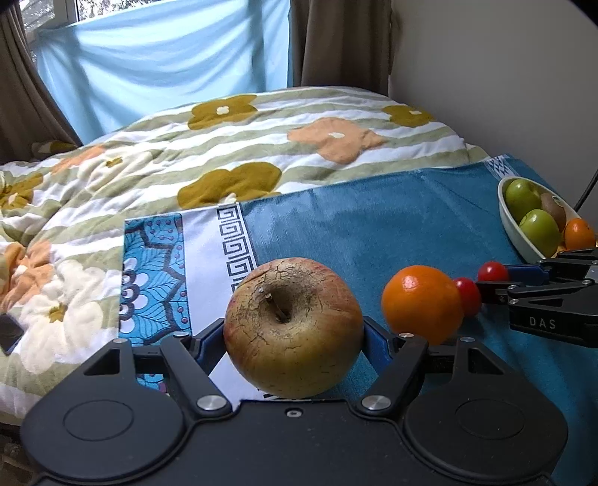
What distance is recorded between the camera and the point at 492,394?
55 millimetres

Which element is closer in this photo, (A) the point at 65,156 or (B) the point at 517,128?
(B) the point at 517,128

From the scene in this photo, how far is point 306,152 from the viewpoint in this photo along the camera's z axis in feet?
2.391

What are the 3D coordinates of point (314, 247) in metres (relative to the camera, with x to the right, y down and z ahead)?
(0.019, -0.011, 0.256)

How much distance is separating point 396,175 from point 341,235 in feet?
0.456

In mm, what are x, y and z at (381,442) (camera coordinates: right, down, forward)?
(19, 39, 48)

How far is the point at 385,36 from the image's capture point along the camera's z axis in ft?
3.391

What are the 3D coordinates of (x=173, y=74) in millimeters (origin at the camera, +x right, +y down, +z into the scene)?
(-606, -930, 1076)

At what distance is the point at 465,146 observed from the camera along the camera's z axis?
2.463 feet

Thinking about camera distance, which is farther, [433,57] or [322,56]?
[322,56]

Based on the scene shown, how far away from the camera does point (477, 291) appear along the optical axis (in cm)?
19.2

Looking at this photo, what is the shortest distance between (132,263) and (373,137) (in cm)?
79.8

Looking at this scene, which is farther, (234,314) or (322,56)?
(322,56)

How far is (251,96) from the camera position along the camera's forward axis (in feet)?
3.266

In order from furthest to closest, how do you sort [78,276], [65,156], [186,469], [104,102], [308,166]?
[104,102] > [65,156] > [308,166] > [78,276] > [186,469]

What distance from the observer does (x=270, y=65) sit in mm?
1243

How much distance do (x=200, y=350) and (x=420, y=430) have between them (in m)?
0.088

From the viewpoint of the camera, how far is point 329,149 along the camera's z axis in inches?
29.29

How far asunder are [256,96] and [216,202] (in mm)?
654

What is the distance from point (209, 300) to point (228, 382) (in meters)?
0.071

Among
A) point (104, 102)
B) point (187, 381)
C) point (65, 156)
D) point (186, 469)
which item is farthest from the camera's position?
point (104, 102)

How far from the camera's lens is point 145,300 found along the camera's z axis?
215 millimetres

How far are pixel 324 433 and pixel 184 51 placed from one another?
1.537 metres
